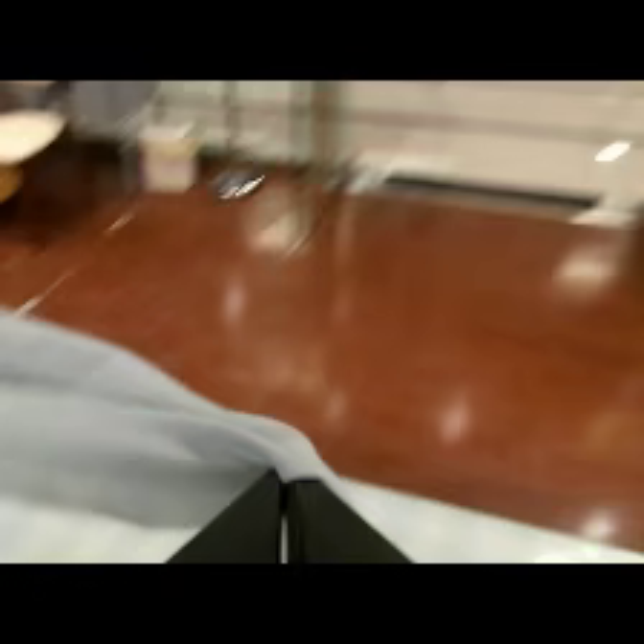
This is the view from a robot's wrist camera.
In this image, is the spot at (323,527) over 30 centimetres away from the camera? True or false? False.
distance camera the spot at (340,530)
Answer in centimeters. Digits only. 15
